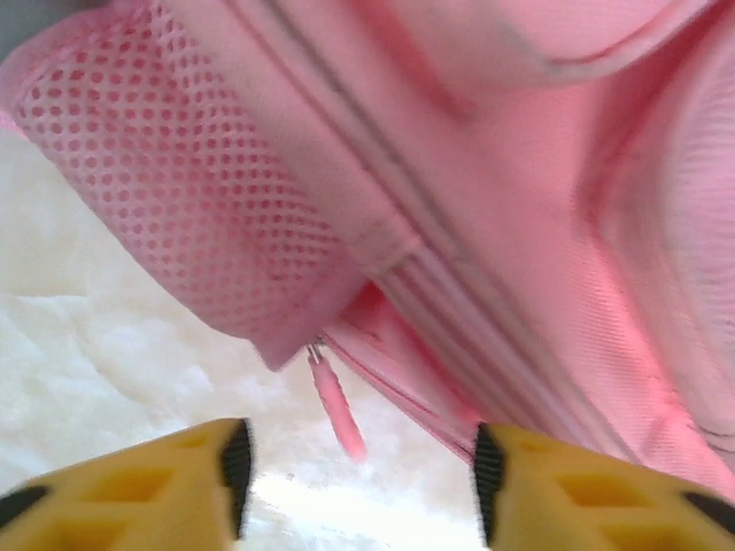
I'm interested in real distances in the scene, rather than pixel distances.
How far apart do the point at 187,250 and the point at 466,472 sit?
0.134 meters

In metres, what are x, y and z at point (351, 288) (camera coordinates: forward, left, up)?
(0.094, 0.002, -0.002)

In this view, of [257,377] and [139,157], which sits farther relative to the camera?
[257,377]

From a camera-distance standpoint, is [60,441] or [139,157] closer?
[139,157]

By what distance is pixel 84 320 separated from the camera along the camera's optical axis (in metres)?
0.153

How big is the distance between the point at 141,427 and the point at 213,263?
0.322 feet

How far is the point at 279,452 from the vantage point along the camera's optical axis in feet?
0.539

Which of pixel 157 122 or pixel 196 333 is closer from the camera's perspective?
pixel 157 122

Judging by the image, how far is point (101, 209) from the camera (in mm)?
90

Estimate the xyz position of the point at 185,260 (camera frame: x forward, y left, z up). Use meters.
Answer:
(0.093, 0.036, 0.004)

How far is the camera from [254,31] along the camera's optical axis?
7.0 centimetres

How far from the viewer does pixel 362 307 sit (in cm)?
9.9

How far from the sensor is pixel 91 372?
0.156 metres

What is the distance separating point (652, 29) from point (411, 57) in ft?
0.125

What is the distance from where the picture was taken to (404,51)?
0.073 m

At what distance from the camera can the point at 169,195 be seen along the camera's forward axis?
0.091m

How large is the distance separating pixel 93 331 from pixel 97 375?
16 millimetres
